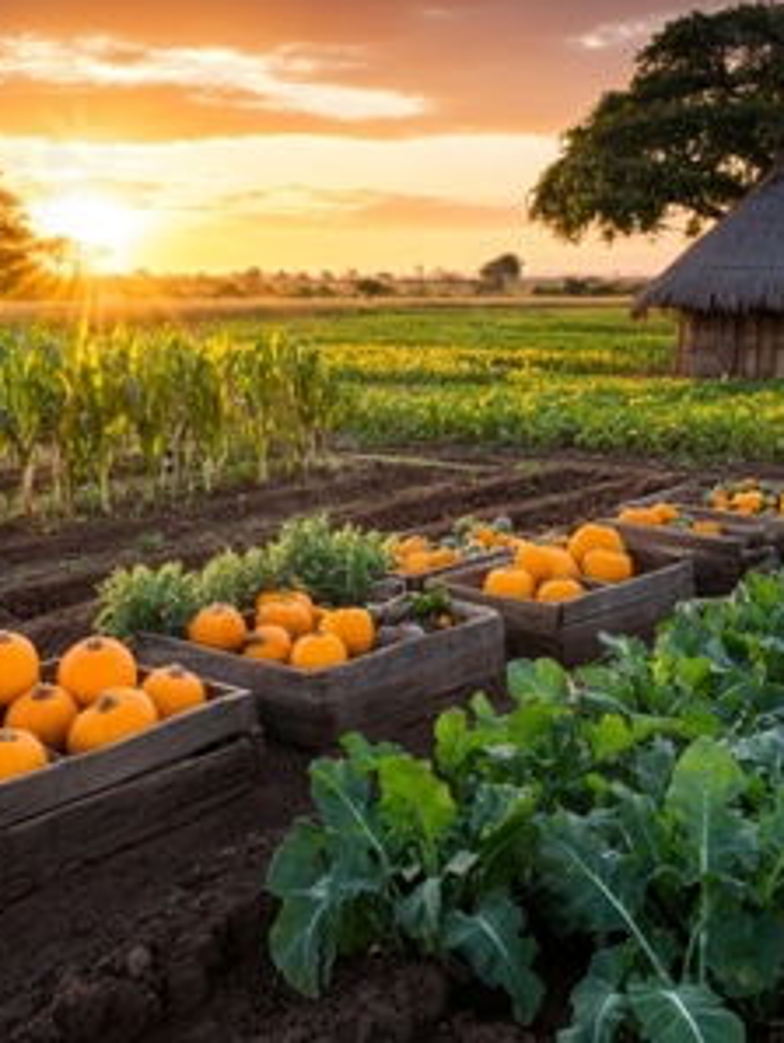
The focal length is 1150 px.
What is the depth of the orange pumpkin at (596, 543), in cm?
737.1
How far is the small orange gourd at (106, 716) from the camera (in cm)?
425.4
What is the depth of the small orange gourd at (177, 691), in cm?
456.4
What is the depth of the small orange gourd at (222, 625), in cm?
541.8
